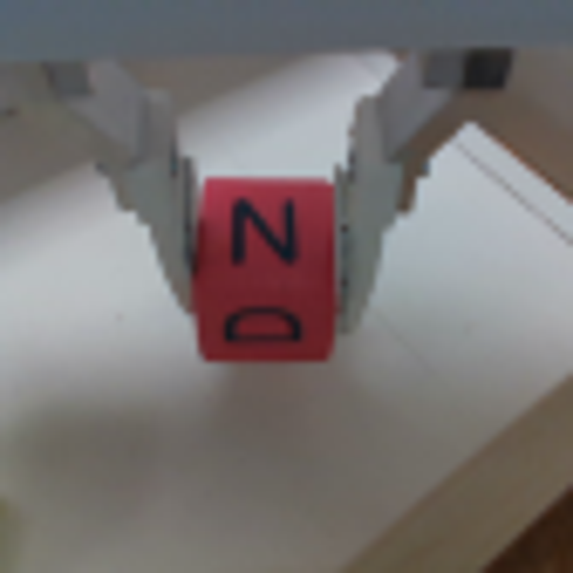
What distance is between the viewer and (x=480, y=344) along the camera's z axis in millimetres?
230

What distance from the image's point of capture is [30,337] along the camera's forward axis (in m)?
0.229

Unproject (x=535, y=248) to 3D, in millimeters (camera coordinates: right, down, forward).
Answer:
(84, -13, 251)

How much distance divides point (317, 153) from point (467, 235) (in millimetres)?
64

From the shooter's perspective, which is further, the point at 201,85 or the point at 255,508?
the point at 201,85

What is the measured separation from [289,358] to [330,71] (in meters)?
0.130

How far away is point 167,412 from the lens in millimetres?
217

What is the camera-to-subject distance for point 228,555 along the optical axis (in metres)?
0.196

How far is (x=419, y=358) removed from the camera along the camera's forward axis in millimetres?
228

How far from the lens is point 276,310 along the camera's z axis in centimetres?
20.7

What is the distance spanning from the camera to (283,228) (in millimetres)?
207

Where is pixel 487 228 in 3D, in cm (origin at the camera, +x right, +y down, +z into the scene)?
(6.9, -2.1, 25.5)

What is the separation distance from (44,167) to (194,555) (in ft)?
0.499

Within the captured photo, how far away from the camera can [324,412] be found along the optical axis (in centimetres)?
21.8

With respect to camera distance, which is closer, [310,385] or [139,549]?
[139,549]

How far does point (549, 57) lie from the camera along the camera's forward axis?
29.4cm

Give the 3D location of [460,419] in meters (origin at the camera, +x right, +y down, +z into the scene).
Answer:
(0.050, 0.040, 0.217)

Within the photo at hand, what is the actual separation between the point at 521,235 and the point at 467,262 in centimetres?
2.4

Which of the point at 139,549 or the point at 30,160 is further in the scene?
the point at 30,160

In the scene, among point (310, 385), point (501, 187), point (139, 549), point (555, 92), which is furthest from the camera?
point (555, 92)

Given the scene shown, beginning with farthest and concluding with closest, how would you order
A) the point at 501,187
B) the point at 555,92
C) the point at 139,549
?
the point at 555,92, the point at 501,187, the point at 139,549

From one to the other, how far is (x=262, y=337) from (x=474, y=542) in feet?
0.338

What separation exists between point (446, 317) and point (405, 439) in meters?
0.045
